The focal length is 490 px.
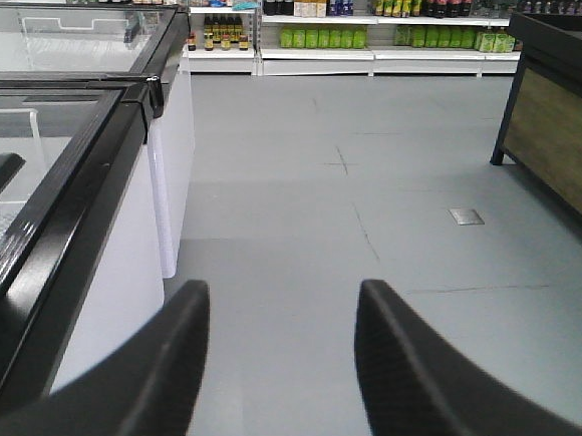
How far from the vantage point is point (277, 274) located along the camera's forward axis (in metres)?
1.74

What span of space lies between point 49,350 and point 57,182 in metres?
0.24

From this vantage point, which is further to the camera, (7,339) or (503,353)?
(503,353)

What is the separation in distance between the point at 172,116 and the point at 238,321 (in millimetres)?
673

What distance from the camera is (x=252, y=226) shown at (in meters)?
1.99

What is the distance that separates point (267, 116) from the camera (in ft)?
9.87

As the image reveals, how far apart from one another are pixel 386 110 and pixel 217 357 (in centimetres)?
222.4

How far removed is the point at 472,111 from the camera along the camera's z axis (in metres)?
3.22

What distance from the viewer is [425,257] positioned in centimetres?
186.7

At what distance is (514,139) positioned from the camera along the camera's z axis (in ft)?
7.74

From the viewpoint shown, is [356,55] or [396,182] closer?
[396,182]

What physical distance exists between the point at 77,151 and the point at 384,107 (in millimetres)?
2792

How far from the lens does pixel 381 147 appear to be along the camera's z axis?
8.830ft

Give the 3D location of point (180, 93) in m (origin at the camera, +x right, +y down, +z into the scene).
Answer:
(-0.310, -0.348, 1.368)

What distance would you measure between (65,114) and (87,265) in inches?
15.91

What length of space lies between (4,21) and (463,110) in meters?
2.68

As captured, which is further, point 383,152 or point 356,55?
point 356,55

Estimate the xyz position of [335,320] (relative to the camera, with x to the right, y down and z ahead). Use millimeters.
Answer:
(138, 318, 1567)

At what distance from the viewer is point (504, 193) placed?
90.90 inches

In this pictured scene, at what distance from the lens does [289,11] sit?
3.63 m

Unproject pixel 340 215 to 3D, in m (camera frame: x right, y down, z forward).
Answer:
(0.208, -0.008, 2.083)

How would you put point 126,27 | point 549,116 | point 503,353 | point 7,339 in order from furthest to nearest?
point 549,116 > point 503,353 > point 126,27 > point 7,339

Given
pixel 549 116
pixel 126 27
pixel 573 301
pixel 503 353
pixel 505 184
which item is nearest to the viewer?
pixel 126 27
